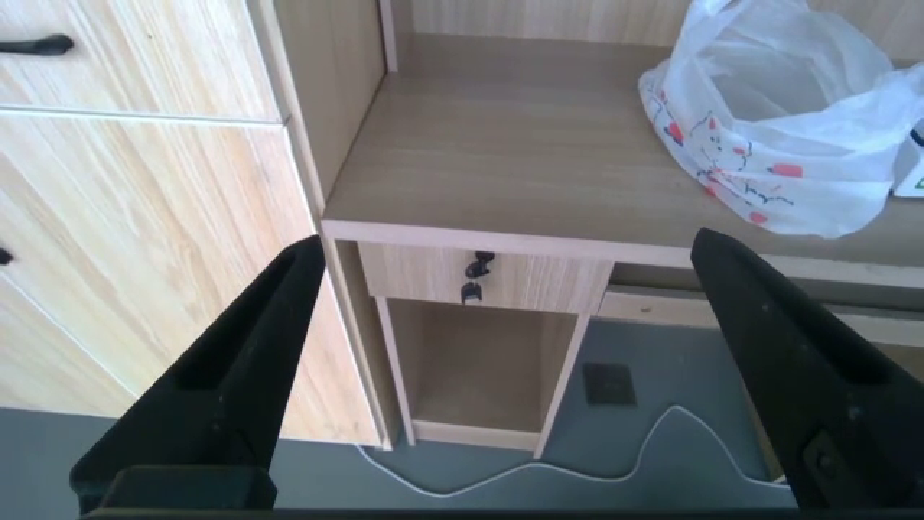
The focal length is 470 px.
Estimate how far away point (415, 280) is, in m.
0.58
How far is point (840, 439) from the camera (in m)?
0.08
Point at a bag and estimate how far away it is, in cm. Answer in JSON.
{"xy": [797, 87], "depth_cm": 59.5}
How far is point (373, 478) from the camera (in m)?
1.02
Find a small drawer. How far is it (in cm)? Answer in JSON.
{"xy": [553, 283], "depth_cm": 56.5}
